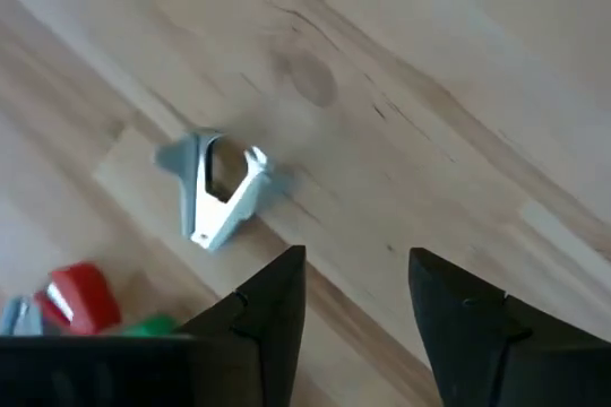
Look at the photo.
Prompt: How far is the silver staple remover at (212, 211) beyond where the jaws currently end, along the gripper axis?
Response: Around 56 millimeters to go.

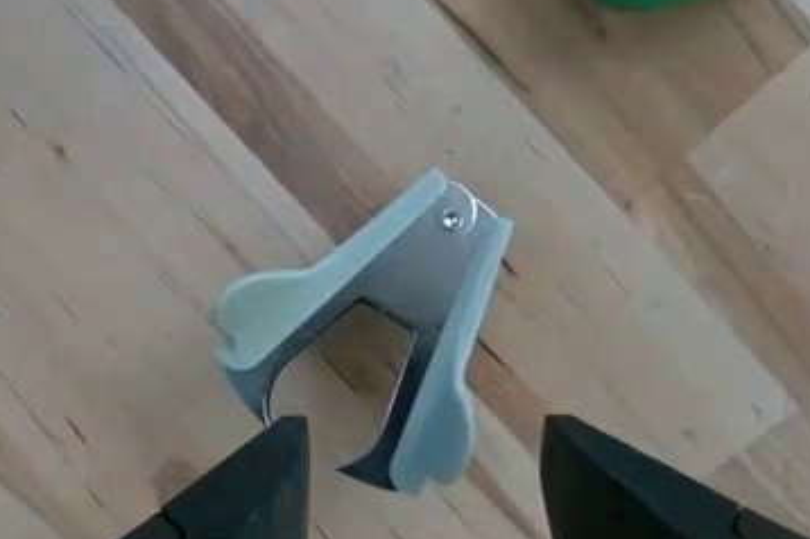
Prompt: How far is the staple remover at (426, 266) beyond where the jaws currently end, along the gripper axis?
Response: Around 28 millimeters to go.

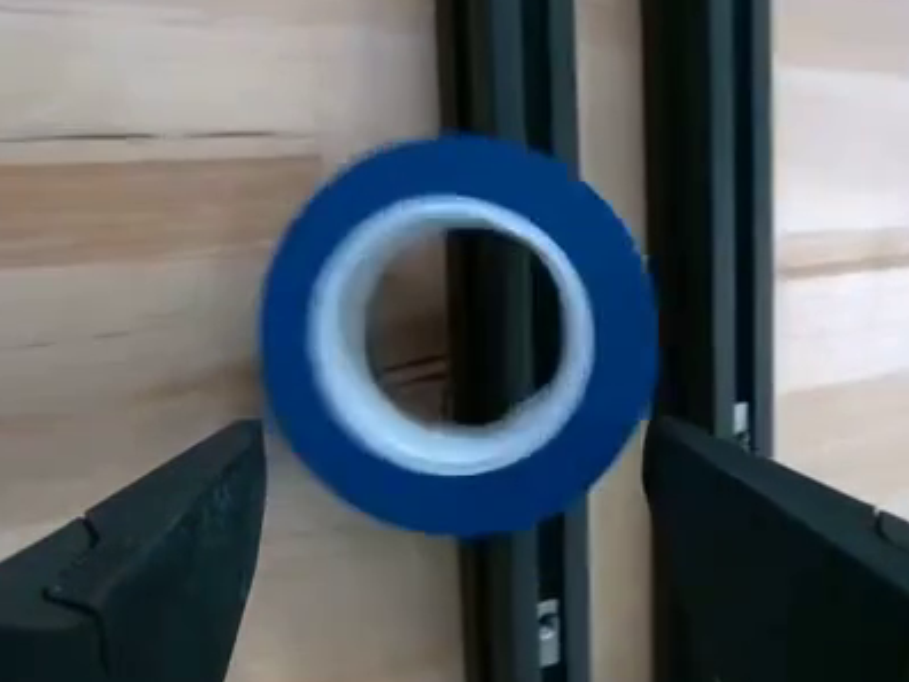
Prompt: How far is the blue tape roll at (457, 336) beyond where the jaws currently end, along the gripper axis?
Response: Around 51 millimeters to go.

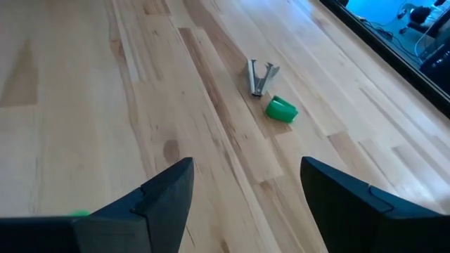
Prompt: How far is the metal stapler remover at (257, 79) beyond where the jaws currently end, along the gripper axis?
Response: Around 225 millimeters to go.

